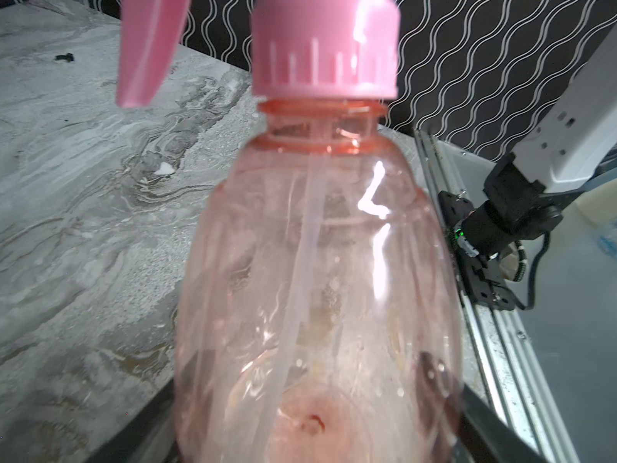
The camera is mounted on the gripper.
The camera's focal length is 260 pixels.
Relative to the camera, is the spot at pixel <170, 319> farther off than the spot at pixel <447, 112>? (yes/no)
No.
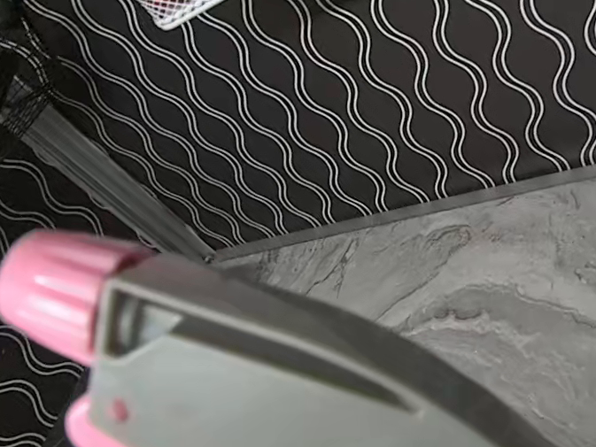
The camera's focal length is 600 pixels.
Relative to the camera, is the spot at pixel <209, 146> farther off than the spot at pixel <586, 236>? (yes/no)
Yes.
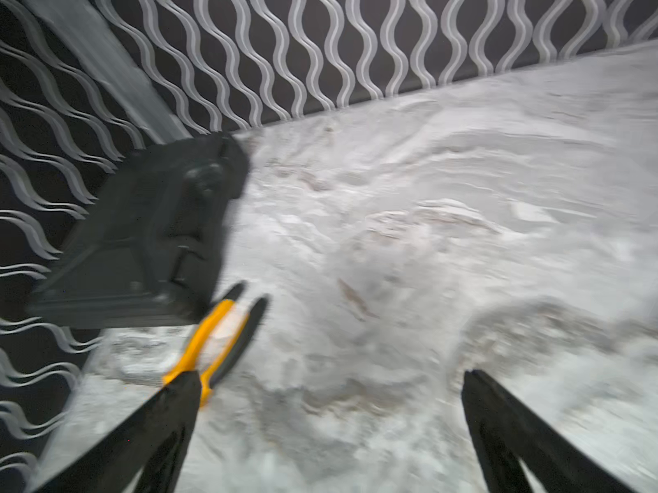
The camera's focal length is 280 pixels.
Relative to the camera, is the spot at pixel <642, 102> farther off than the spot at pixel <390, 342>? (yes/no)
Yes.
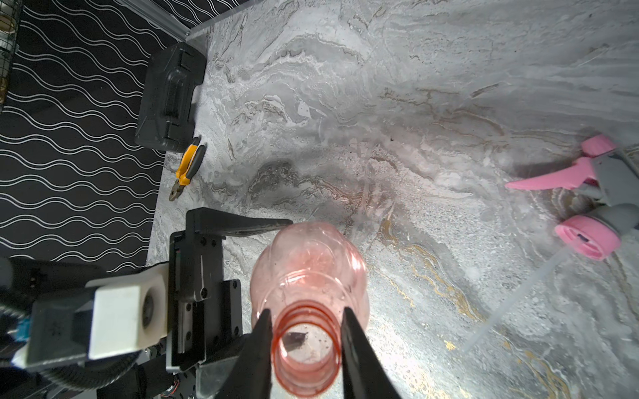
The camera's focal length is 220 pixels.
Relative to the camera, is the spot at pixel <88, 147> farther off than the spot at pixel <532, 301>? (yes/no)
Yes.
